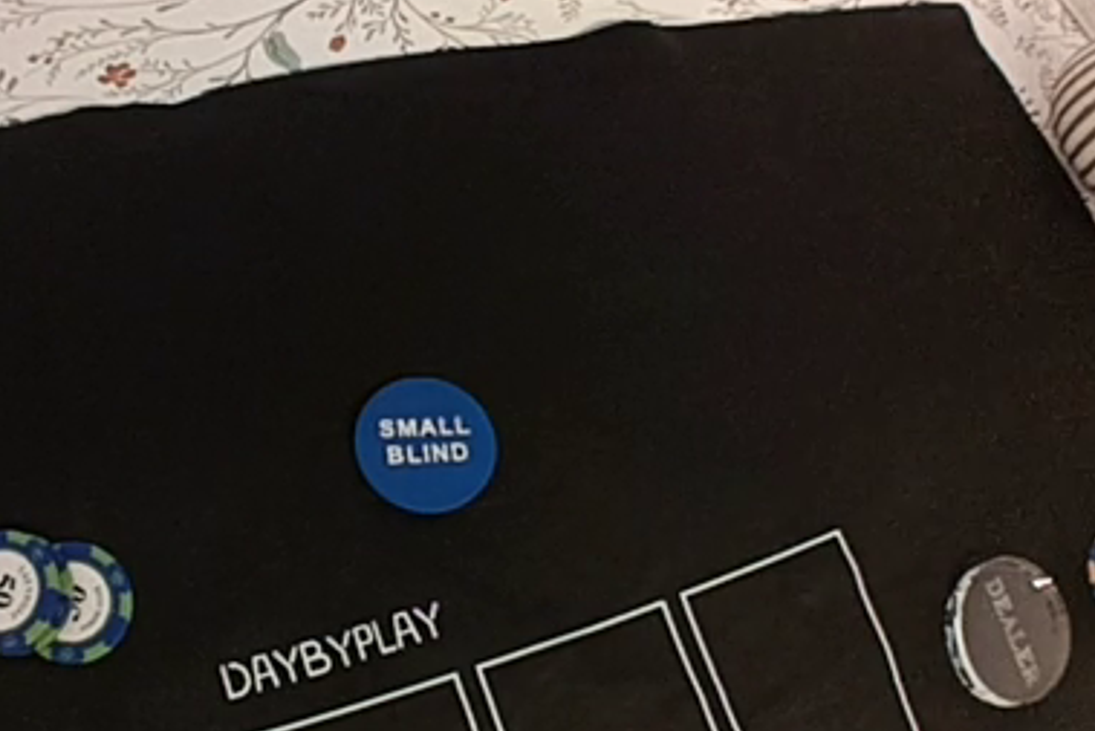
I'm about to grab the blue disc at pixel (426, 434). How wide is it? 4.7 centimeters
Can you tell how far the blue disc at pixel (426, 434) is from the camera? 33.5 centimeters
